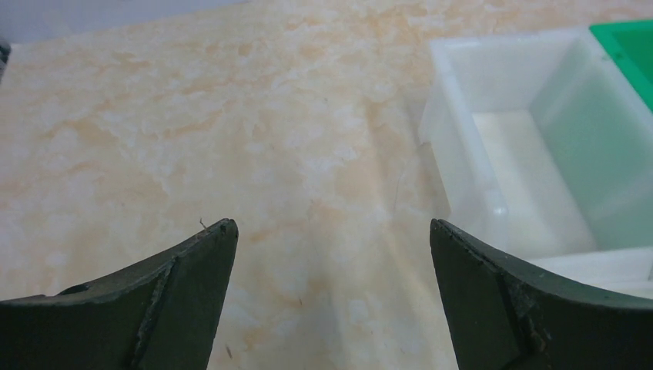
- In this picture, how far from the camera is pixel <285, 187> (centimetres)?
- 27.8 cm
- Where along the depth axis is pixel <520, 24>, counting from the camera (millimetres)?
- 369 mm
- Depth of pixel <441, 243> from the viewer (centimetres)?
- 13.3 cm
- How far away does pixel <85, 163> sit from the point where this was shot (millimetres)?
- 298 mm
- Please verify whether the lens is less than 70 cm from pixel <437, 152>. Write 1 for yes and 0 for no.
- 1
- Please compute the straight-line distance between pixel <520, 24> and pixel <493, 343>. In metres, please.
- 0.395 m
